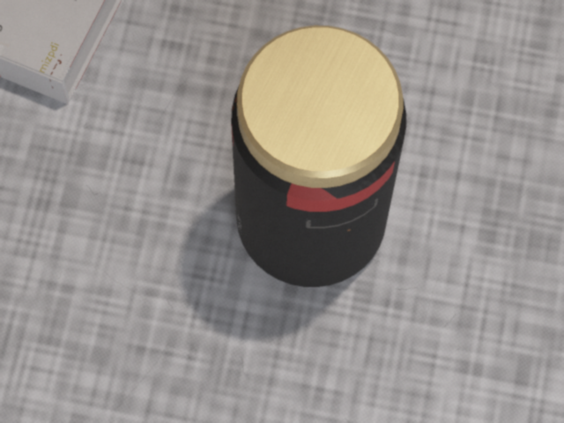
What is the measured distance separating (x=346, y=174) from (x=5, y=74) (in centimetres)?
23.3

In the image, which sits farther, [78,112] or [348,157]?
[78,112]

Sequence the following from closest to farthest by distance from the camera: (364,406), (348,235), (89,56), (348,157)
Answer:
(348,157)
(348,235)
(364,406)
(89,56)

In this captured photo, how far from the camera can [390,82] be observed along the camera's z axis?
65.1 cm

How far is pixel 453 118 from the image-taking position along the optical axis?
0.803m

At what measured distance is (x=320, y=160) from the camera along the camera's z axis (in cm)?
64.0

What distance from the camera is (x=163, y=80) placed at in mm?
809

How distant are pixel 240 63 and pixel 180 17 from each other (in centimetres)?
3.9

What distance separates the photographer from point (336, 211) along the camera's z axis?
67.0 centimetres

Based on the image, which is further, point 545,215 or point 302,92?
point 545,215

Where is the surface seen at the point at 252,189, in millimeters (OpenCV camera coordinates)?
(-12, -9, 679)

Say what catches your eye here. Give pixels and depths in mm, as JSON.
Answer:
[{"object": "jar", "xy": [315, 153], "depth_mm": 641}]

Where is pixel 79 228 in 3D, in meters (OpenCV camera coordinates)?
(-0.096, 0.008, 0.783)

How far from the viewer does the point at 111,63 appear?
0.812 metres

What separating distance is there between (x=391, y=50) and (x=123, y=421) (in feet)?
0.738

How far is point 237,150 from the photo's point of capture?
664 millimetres

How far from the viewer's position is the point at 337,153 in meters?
0.641

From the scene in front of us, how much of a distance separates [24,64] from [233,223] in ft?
0.408
